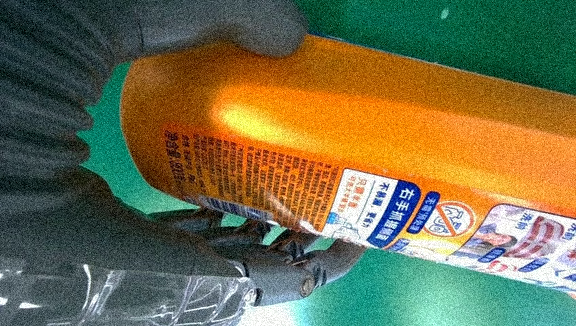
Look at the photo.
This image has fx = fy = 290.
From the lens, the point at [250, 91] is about 9.9cm away.
